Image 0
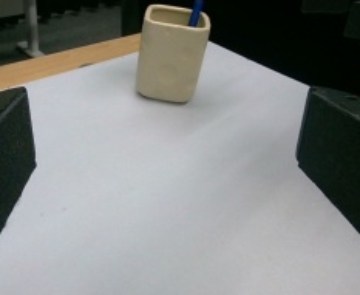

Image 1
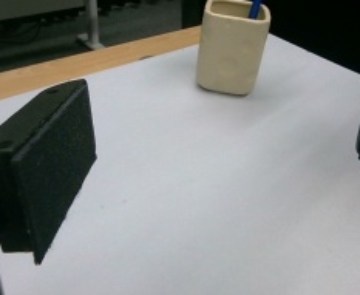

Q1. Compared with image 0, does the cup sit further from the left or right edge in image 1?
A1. Left.

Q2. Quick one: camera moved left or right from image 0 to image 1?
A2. Left.

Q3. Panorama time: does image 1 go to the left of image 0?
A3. Yes.

